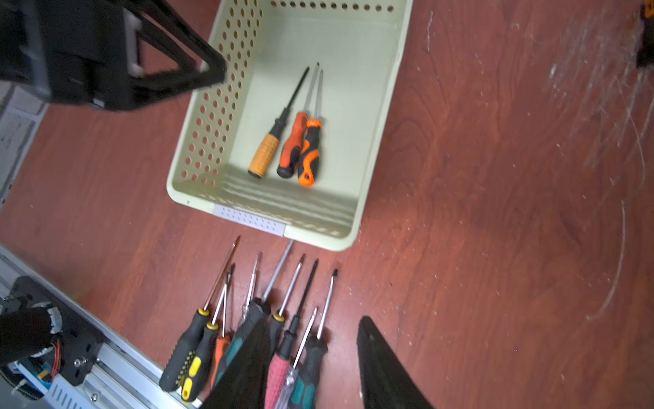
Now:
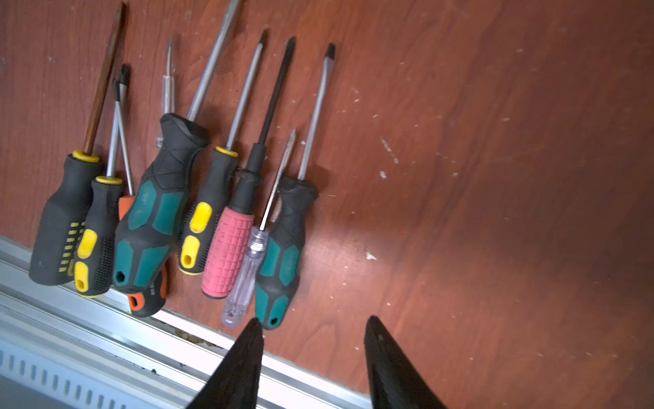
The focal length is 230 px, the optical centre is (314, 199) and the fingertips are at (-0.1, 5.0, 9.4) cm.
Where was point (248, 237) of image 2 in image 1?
[286, 374]
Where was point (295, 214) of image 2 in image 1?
[314, 363]
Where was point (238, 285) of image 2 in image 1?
[276, 407]
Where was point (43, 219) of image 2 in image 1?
[175, 349]
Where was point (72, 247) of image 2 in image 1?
[185, 367]
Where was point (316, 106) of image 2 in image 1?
[328, 295]
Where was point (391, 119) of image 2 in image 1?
[369, 306]
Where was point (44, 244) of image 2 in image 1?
[172, 364]
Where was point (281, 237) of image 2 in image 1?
[305, 377]
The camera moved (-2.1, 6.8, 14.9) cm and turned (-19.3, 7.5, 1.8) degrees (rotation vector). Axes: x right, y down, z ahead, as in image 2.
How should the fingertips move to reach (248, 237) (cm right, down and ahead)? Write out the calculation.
Same point in image 1: (286, 374)
Lens distortion: small, but non-square pixels can throw off triangulation
Depth by eye ≈ 15.5 cm
Right of the camera ≈ -4.4 cm
Down from the camera ≈ 2.4 cm
From the fingertips = (right, down, depth) − fingertips = (-4.4, 2.4, 15.5) − (-0.1, 5.0, 9.4) = (-4.3, -2.6, 6.1) cm
Would closing now pinch that exact spot? no
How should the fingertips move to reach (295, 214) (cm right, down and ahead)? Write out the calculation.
Same point in image 1: (314, 363)
Lens distortion: small, but non-square pixels can throw off triangulation
Depth by eye ≈ 14.6 cm
Right of the camera = (x − centre x) × depth / focal length = (295 − 314) × 14.6 / 230 = -1.2 cm
Down from the camera = (y − centre y) × depth / focal length = (214 − 199) × 14.6 / 230 = 1.0 cm
From the fingertips = (right, down, depth) − fingertips = (-1.2, 1.0, 14.6) − (-0.1, 5.0, 9.4) = (-1.1, -4.0, 5.2) cm
Would closing now pinch that exact spot? no
